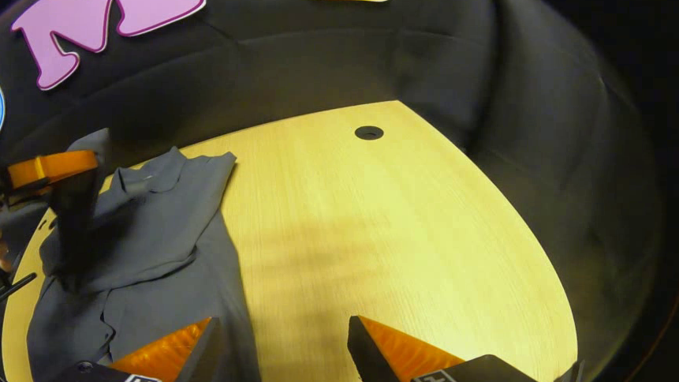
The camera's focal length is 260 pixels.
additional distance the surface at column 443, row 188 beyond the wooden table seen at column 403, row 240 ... 6.3 cm
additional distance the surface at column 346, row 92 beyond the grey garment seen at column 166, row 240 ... 25.3 cm
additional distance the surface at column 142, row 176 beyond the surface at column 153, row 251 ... 16.4 cm
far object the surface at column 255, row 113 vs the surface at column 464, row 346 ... the surface at column 255, row 113
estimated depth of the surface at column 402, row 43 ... 45.9 cm
